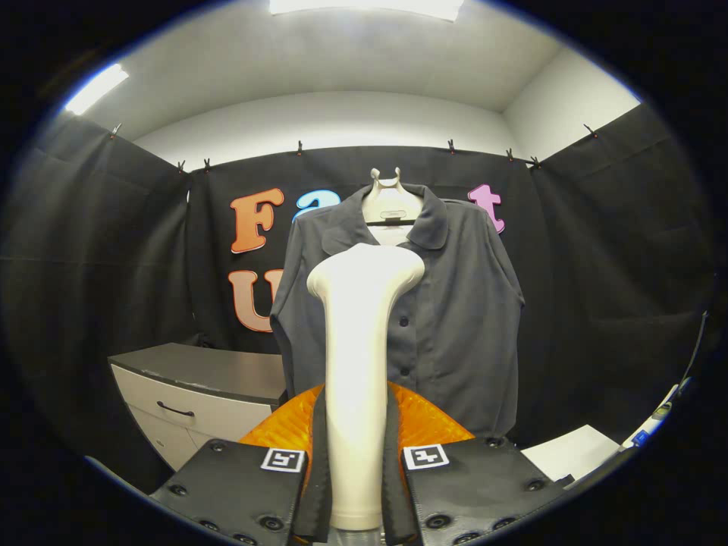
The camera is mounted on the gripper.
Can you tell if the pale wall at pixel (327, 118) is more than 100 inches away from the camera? No.
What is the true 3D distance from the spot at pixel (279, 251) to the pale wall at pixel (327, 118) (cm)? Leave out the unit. 131.8
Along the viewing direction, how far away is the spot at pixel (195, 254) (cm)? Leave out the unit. 109.6
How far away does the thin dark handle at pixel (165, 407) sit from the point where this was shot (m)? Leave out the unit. 0.363
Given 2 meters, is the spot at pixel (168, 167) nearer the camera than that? Yes.
